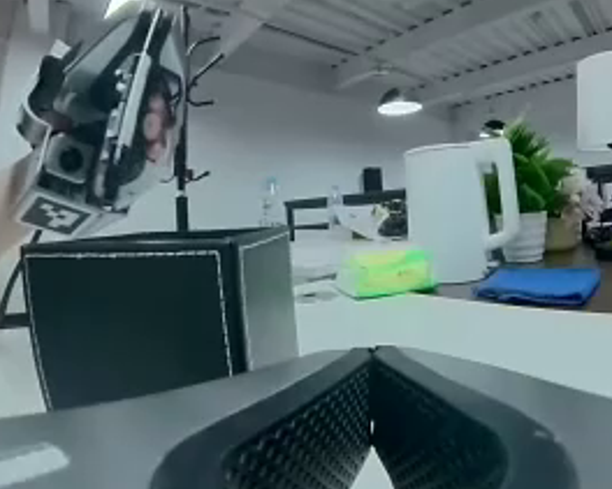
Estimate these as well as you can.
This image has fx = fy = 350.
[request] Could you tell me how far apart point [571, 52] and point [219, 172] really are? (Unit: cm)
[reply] approx 448.2 cm
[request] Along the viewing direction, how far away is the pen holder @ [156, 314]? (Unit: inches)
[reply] The camera is 6.6 in from the pen holder @ [156, 314].
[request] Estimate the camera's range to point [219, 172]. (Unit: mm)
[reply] I'd estimate 3706 mm.
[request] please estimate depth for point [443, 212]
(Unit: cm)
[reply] About 53.2 cm from the camera.
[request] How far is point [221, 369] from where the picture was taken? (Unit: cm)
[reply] Point [221, 369] sits about 16.9 cm away.
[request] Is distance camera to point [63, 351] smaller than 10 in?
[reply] yes
